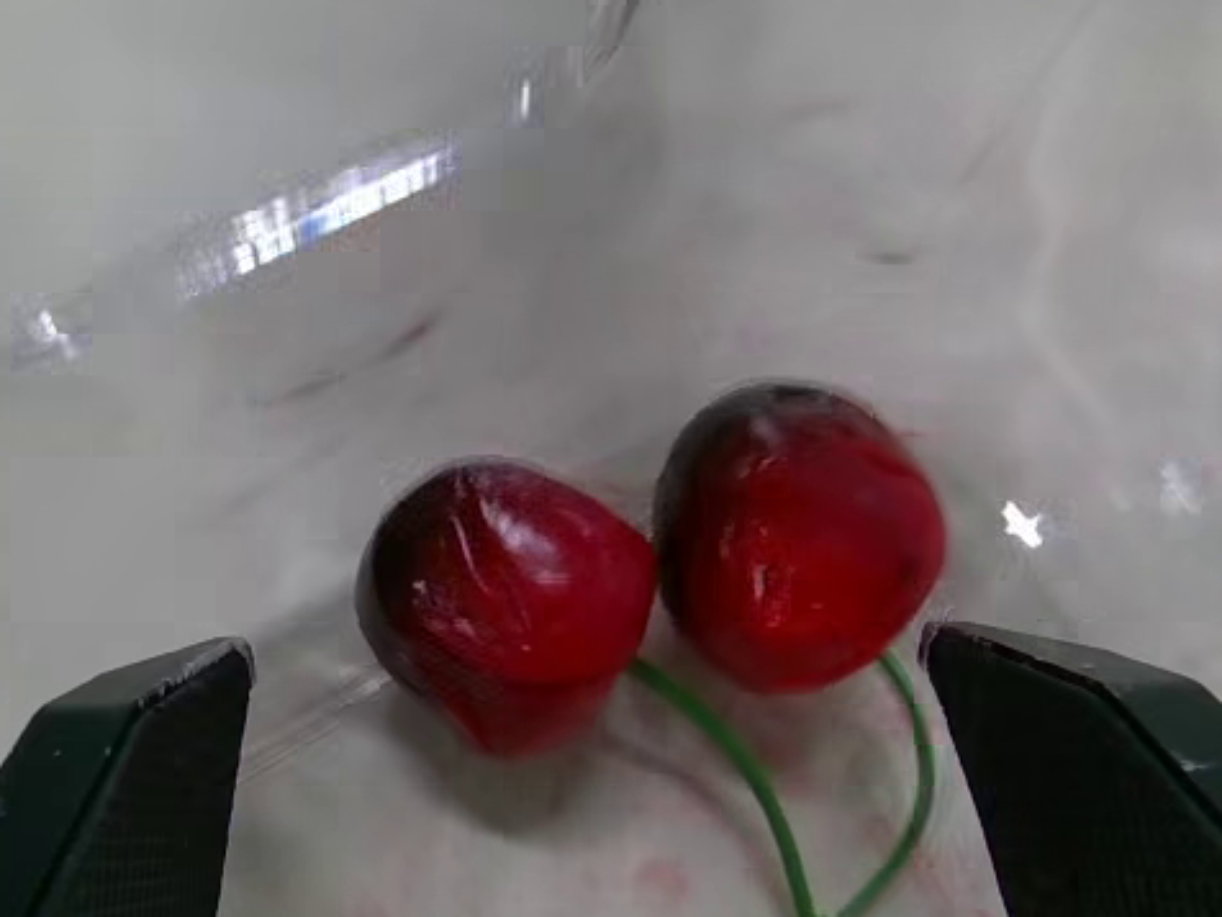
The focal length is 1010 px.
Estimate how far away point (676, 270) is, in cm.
14.0
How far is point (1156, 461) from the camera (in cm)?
13.1
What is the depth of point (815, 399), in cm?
10.8
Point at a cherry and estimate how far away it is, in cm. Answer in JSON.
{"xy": [797, 522], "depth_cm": 10.1}
